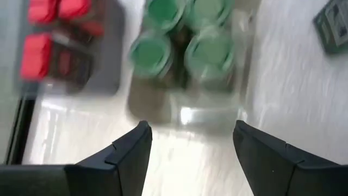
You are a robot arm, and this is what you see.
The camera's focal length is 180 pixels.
required vertical end effector shift to the tin at <331, 27>, wrist frame (cm; count up as positive)	6.7
sideways move to the tin at <331, 27> (cm; count right as positive)	18.0
the tin at <331, 27> along-axis offset from the jaw tips (cm)	13.5
